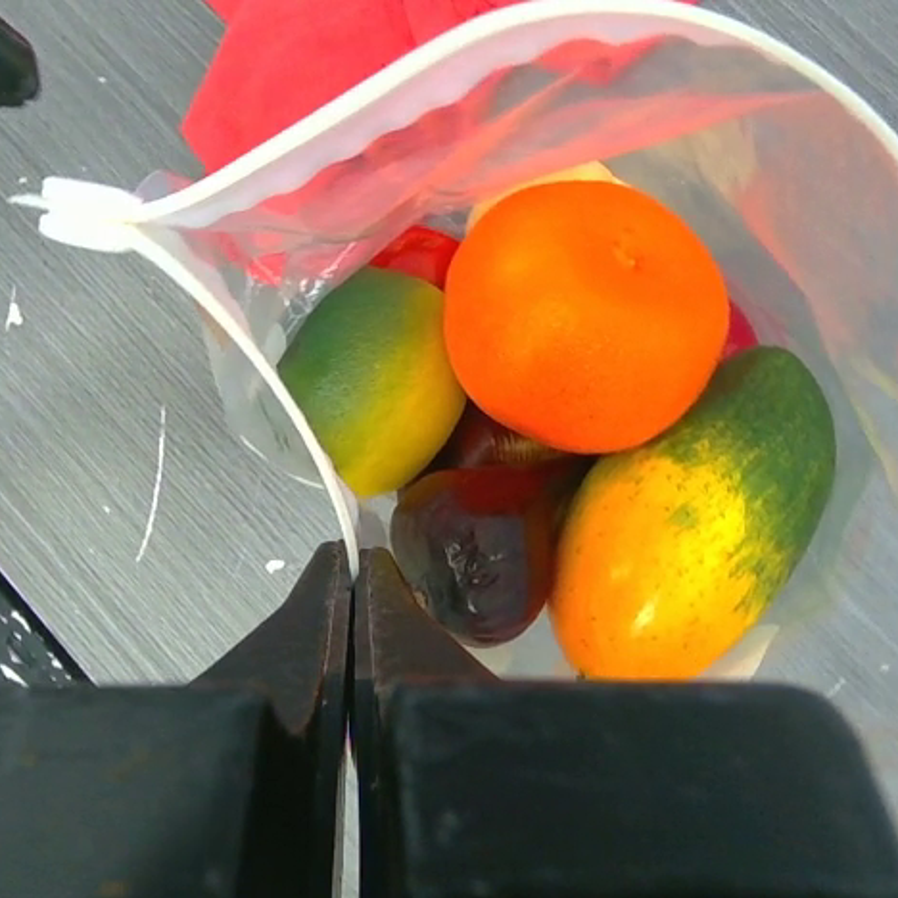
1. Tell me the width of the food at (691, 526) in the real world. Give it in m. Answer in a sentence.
In reality, the food at (691, 526) is 0.053 m wide.
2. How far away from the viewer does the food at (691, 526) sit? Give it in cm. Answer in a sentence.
The food at (691, 526) appears at a camera distance of 18.9 cm.
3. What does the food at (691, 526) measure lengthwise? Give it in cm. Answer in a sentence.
The estimate for the length of the food at (691, 526) is 9.7 cm.
